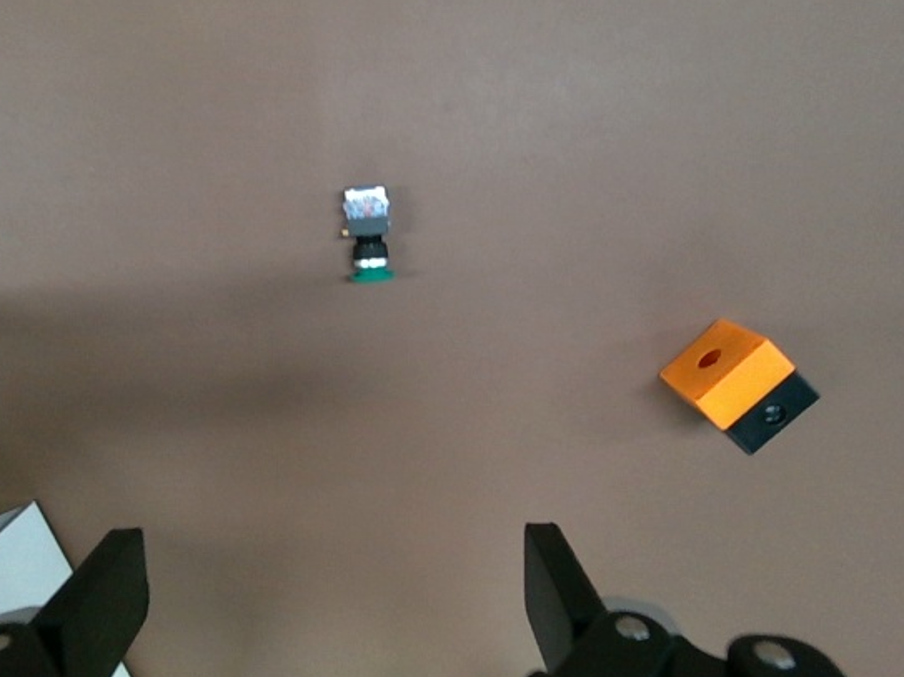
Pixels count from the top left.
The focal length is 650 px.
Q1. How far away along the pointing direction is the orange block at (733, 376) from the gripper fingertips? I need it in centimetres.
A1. 32.1cm.

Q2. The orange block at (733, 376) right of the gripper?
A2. yes

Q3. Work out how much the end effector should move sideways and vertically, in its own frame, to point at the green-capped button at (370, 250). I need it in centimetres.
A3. Move the gripper 0.8cm right and 5.9cm up.

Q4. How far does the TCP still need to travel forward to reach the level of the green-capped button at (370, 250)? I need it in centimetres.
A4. I'd say 37.5cm.

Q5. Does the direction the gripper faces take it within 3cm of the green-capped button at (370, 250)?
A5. no

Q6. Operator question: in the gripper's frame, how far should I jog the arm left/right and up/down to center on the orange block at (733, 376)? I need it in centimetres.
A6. Shift 28.5cm right and 3.5cm down.

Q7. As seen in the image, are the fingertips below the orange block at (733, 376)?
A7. Yes.

